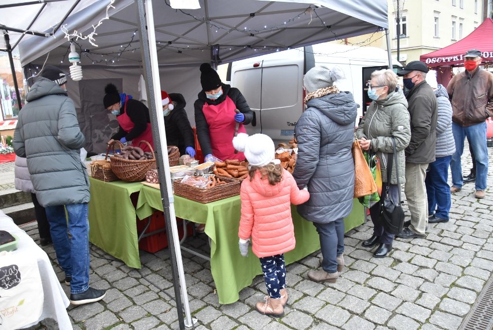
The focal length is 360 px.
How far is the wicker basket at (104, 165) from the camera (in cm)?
369.7
